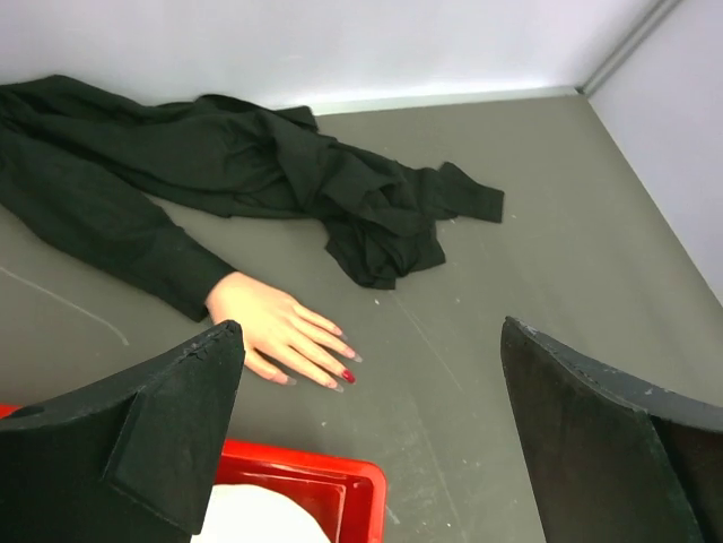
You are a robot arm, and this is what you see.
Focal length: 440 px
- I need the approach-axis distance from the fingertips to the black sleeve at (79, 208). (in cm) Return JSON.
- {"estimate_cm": 25.7}
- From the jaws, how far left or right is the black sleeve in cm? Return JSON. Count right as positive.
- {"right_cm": -30.1}
